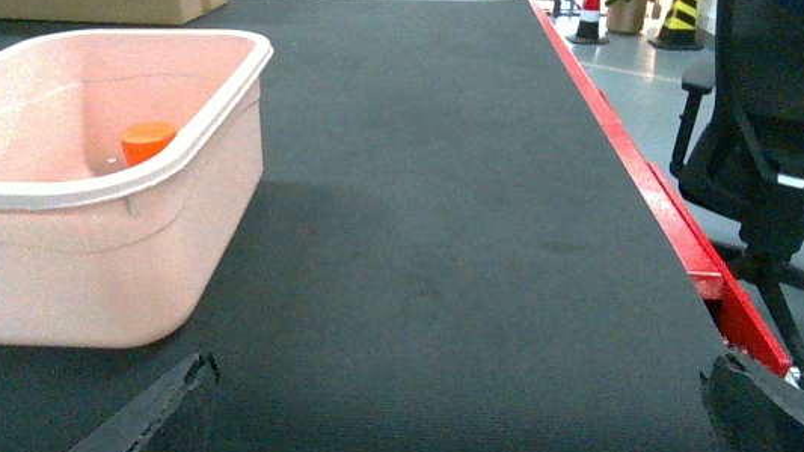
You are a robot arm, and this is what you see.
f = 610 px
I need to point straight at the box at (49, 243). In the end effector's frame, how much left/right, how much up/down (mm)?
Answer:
left by 215, down by 109
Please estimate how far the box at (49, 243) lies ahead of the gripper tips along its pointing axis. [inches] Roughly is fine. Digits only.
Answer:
9
